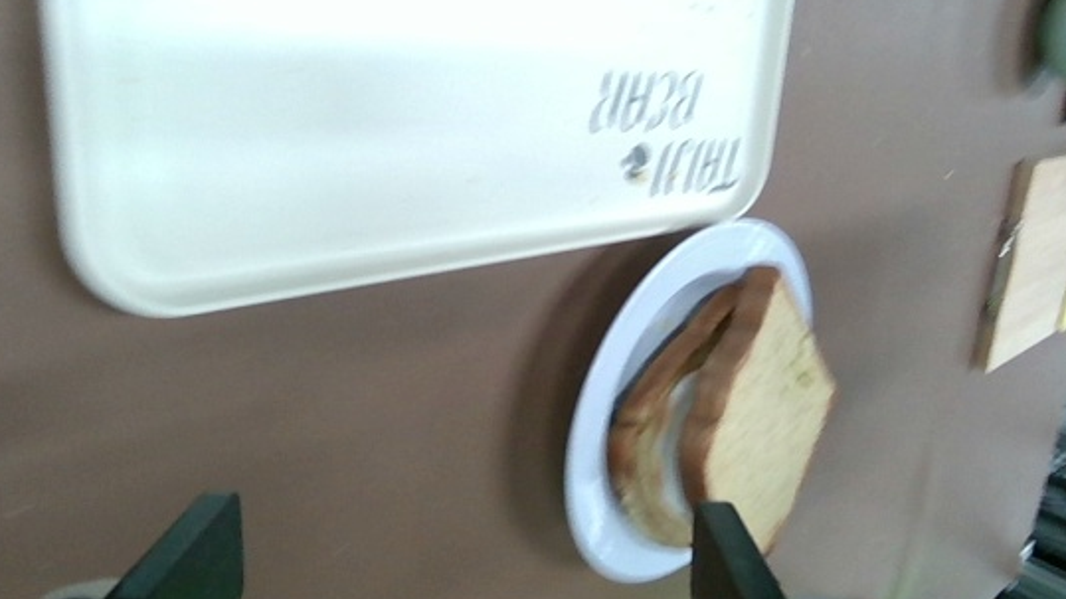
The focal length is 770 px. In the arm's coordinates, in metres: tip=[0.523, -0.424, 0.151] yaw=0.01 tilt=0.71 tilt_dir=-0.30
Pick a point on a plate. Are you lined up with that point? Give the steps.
Plate: pixel (594, 451)
Spot straight below the gripper: (214, 332)
Gap right in the image ≈ 0.169 m
Gap up in the image ≈ -0.105 m
Image right, in the arm's axes = (cos(yaw), sin(yaw)) = (cos(0.01), sin(0.01)) = (1.000, 0.010)
Image up, in the arm's axes = (-sin(yaw), cos(yaw)) = (-0.010, 1.000)
Move = gap right × image right + gap up × image up = 0.169 × (1.000, 0.010) + (-0.105) × (-0.010, 1.000) = (0.170, -0.103) m
New position = tip + move = (0.523, -0.424) + (0.170, -0.103) = (0.693, -0.527) m
Length of the move = √(0.170² + (-0.103)²) = 0.199 m
Lined up (within 0.02 m)? 0.199 ≥ 0.02, so no
